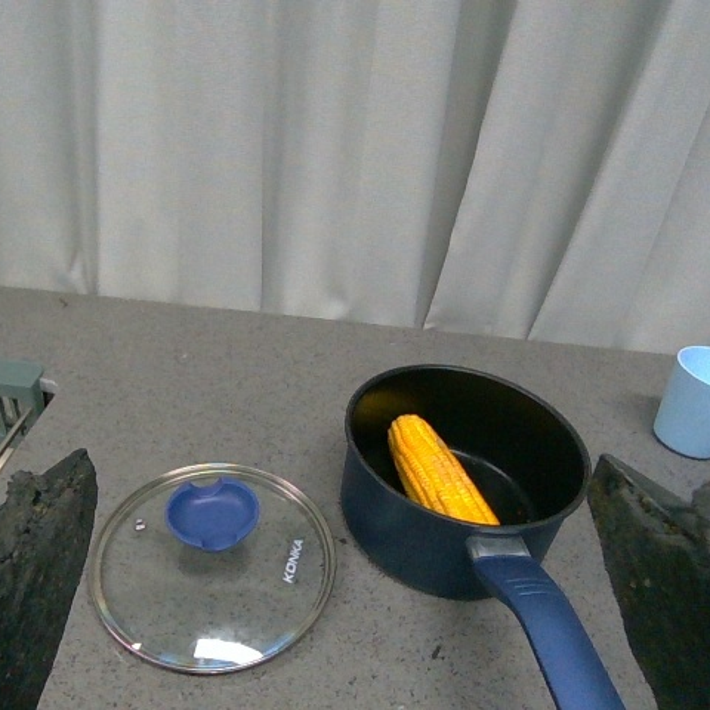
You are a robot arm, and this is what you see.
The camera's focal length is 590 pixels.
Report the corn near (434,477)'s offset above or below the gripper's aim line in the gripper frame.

Move the gripper 20.6 centimeters down.

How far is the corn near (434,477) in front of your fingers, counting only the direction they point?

23.8 centimeters more.

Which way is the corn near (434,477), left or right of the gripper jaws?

I'd say right.

